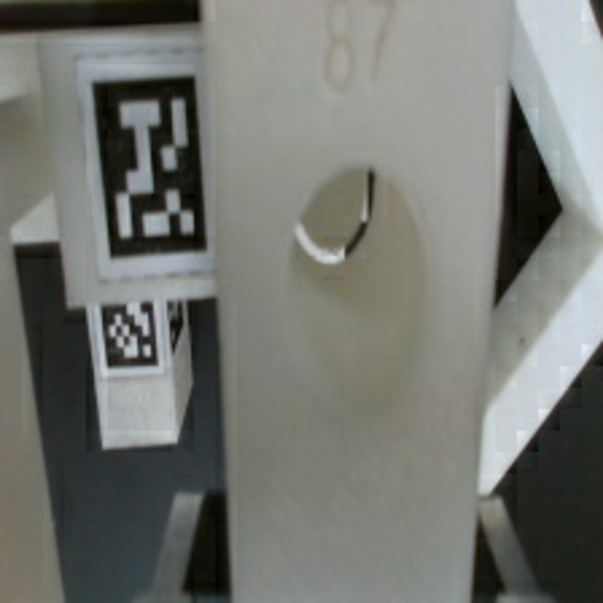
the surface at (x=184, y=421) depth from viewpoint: 20.8 cm.
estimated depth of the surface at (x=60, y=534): 21.6 cm.
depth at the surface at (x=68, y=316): 19.4 cm.
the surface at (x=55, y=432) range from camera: 20.5 cm.
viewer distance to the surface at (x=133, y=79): 8.2 cm.
